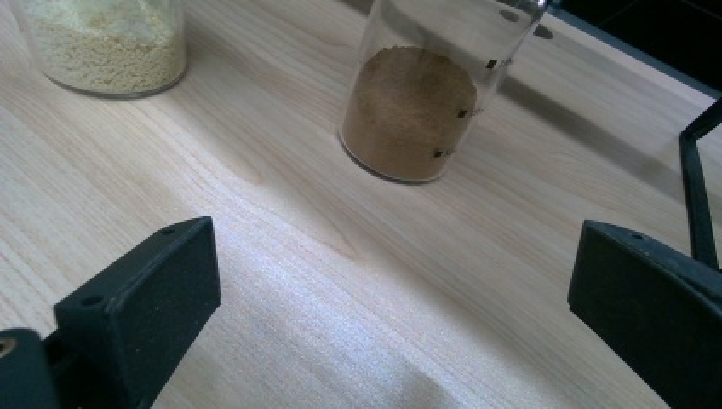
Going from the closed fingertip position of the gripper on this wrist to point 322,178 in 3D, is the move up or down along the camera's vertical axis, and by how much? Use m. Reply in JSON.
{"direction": "up", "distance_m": 0.020}

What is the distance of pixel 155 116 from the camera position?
0.154 m

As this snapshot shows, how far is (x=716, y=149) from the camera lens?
0.303 metres

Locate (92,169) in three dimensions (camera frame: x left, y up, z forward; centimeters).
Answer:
(9.4, 1.3, 12.9)

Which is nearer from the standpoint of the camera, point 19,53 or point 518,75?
point 19,53

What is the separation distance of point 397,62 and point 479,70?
0.029m

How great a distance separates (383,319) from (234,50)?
0.543ft

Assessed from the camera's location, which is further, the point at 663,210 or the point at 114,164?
the point at 663,210

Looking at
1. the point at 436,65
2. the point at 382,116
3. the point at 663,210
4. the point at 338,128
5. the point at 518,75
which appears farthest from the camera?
the point at 518,75

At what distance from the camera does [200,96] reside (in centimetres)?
17.0

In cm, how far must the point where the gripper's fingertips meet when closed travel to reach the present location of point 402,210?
4.7

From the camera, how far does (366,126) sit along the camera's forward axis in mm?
157

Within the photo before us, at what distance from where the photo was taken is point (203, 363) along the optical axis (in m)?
0.100

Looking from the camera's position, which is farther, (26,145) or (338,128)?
(338,128)

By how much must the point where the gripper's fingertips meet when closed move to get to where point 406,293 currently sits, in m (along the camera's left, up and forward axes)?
(-0.008, -0.023, 0.019)

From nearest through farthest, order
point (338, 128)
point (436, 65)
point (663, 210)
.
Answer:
point (436, 65) < point (338, 128) < point (663, 210)

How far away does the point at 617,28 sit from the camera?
4.901 ft

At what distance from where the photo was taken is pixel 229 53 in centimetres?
19.8

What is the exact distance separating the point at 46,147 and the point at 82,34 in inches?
1.68

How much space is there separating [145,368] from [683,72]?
1980 millimetres

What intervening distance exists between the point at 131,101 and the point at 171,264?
0.391ft

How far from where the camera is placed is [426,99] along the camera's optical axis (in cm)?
13.8

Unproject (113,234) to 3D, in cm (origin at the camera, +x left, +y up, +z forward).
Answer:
(7.8, -0.9, 11.6)

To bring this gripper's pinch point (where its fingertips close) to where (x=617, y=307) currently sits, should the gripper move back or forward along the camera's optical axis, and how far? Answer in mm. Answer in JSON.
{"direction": "back", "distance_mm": 40}

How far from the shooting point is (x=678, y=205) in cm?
22.7

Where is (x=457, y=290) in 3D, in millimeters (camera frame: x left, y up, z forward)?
(-37, -32, 139)

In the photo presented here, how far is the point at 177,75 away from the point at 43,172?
0.233 ft
